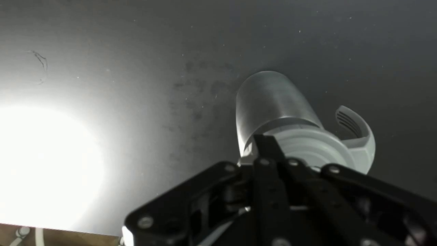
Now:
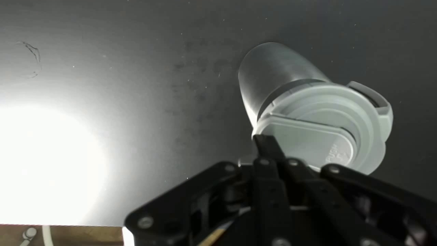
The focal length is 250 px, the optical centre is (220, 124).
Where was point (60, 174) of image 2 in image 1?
[56, 178]
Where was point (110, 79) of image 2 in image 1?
[111, 92]
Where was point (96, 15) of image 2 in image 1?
[104, 32]
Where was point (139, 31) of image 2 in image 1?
[143, 50]
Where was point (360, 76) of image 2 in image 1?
[353, 108]
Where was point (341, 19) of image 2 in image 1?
[336, 53]
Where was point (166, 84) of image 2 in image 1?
[165, 101]
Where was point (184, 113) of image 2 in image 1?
[180, 129]
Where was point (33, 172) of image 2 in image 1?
[30, 174]
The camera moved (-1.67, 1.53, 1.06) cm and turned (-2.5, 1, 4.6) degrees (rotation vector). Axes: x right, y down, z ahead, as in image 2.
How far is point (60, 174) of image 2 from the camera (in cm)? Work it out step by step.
Same point in image 1: (56, 178)
Lens distortion: small
With the camera's turn undone = (56, 178) rotated by (2.5, -1, -4.6) degrees = (56, 180)
Parallax in y = 180 - 174 = 6 px, too small to triangulate
Depth ≈ 49.2 cm
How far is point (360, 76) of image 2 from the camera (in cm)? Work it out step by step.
Same point in image 1: (353, 108)
Lens distortion: small
With the camera's turn undone = (353, 108) rotated by (2.5, -1, -4.6) degrees = (346, 87)
Parallax in x = 346 - 360 = -14 px
Pixels from centre = 346 - 220 = 126 px
Depth = (focal length · move right - pixels from centre · move ahead) / parallax = (250 · (-1.67) - 126 · 1.06) / (-14) = (-417.5 - 133.56) / (-14) = -551.06 / (-14) = 39.4 cm
